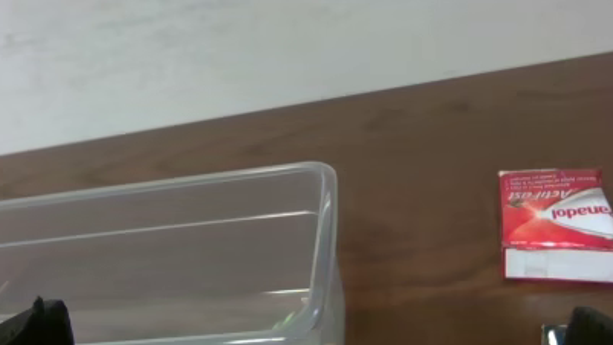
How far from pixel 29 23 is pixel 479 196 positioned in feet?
1.767

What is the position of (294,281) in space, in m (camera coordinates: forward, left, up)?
(0.339, 0.008, -0.074)

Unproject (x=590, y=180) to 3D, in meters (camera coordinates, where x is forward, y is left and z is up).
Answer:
(0.320, -0.187, -0.006)

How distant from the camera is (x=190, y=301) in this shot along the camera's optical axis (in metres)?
0.356

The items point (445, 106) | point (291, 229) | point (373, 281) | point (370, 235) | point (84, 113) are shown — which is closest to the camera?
point (291, 229)

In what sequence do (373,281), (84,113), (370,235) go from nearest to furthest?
(373,281) < (370,235) < (84,113)

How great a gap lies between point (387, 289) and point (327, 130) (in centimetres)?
25.5

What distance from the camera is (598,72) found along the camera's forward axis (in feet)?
1.764

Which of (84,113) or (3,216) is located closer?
(3,216)

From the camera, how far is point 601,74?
532mm

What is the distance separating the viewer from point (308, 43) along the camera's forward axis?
58.6 cm

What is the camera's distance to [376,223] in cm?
39.6

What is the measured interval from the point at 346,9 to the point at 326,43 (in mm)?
45

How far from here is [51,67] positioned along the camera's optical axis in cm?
61.4

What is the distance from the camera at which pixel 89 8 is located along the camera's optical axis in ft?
1.883

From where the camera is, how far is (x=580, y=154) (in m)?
0.416

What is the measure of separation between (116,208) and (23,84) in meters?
0.413

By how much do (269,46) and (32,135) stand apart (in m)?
0.344

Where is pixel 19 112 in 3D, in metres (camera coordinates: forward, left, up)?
(0.647, 0.373, 0.078)

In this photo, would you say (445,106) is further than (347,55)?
No

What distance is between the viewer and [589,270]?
294mm

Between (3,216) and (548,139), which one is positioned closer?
(3,216)

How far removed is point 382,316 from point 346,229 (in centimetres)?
9.6
